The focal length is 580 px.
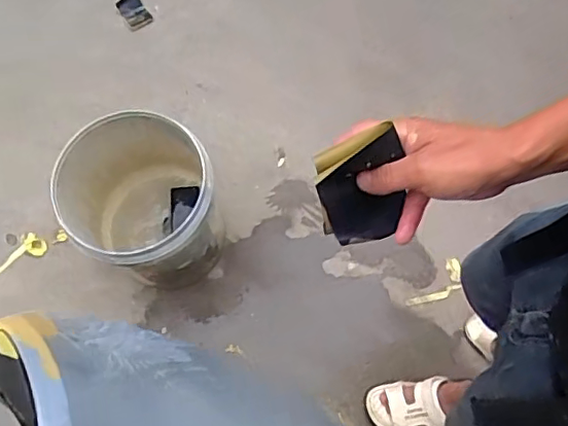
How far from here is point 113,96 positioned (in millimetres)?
1534

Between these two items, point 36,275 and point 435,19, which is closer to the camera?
point 36,275

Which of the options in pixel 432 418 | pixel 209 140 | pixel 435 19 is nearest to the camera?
pixel 432 418

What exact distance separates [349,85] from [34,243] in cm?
93.6

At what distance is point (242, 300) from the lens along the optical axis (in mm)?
1344

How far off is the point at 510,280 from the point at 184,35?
123.6 cm

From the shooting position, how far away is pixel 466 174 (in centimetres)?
40.3

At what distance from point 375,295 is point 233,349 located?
0.351 metres

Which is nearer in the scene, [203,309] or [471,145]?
[471,145]

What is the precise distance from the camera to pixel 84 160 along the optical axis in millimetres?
1181

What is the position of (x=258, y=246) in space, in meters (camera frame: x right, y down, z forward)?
(-0.060, 0.080, 1.379)

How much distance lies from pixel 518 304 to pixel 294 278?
0.762 meters

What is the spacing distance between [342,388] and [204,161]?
59.9cm

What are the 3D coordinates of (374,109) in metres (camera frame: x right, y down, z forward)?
(0.255, -0.293, 1.632)

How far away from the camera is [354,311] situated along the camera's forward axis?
52.83 inches

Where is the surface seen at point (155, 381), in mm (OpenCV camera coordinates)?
(-122, 161, 550)

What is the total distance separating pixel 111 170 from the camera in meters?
1.264

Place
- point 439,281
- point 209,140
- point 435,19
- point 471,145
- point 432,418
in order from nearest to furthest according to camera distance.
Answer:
point 471,145 < point 432,418 < point 439,281 < point 209,140 < point 435,19

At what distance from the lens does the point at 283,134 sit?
1.532m

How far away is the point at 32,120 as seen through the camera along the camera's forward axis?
1.506m

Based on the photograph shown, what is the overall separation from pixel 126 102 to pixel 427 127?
4.127ft

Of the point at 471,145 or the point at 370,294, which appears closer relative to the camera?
the point at 471,145

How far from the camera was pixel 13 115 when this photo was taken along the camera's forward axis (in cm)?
152.6
